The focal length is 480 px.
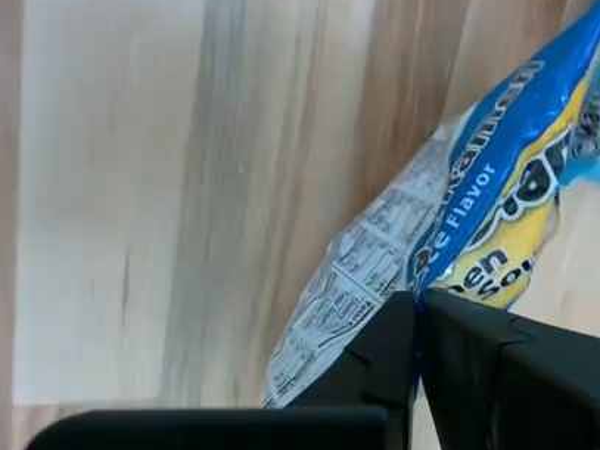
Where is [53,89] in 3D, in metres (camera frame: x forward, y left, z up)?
(0.143, 0.067, 0.038)

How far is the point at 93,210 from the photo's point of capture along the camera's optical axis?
0.155m

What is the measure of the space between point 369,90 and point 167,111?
6.5 cm

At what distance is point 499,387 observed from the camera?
0.195ft

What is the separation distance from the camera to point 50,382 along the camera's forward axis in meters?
0.169

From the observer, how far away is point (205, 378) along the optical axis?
7.15 inches

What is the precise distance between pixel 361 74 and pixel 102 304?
114 millimetres

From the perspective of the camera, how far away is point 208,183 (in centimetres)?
16.0

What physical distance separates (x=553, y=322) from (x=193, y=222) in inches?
6.78

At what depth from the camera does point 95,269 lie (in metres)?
0.161

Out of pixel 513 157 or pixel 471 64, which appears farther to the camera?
pixel 471 64

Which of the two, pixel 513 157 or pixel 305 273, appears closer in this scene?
pixel 513 157

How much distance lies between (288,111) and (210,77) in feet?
0.085

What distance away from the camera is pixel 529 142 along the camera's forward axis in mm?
118

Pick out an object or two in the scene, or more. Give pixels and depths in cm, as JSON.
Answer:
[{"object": "packet", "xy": [484, 241], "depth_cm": 11.8}]

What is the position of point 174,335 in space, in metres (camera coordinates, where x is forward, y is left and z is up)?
(0.174, 0.043, -0.039)

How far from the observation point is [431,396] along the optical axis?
86 millimetres

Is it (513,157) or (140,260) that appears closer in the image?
(513,157)
